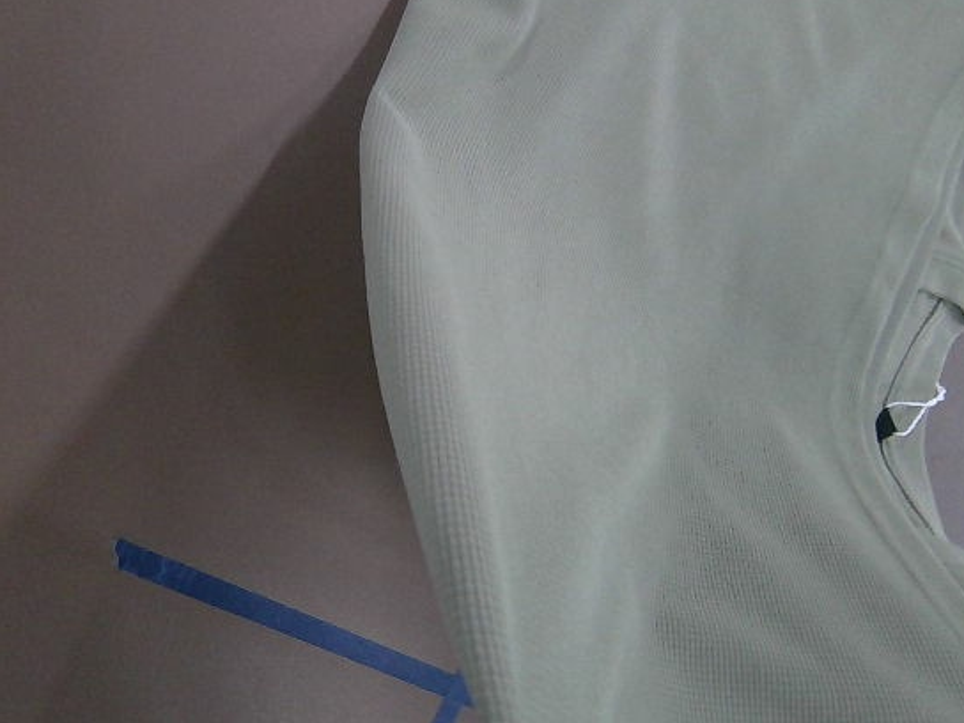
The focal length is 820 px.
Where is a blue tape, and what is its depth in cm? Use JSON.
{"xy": [144, 564], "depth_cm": 30.6}
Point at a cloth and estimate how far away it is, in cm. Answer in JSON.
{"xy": [672, 156], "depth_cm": 38.8}
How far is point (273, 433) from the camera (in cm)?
32.3
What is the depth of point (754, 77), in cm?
40.9
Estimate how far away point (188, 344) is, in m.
0.31
